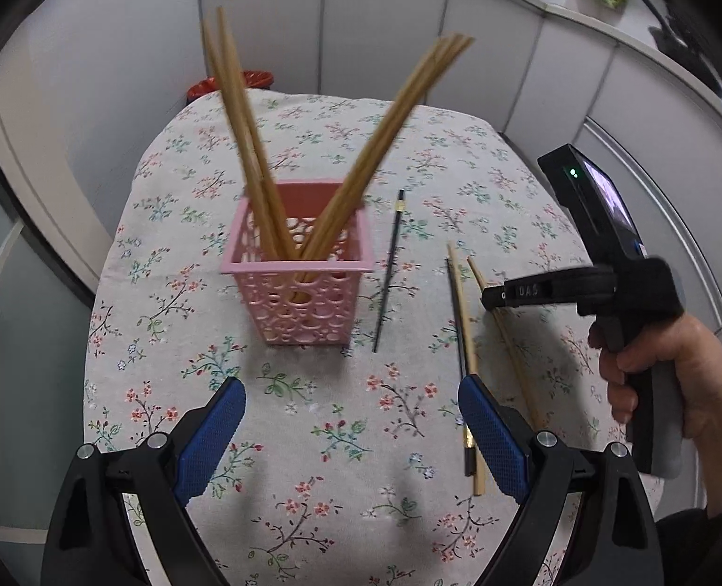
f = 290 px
farther-by the spot at pixel (128, 233) vs the spot at pixel (581, 280): 11.2cm
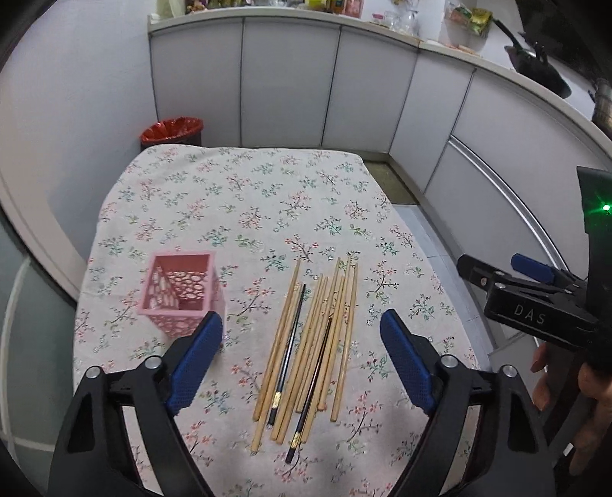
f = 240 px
farther-by the spot at pixel (230, 198) vs the spot at pixel (361, 268): 7.0cm
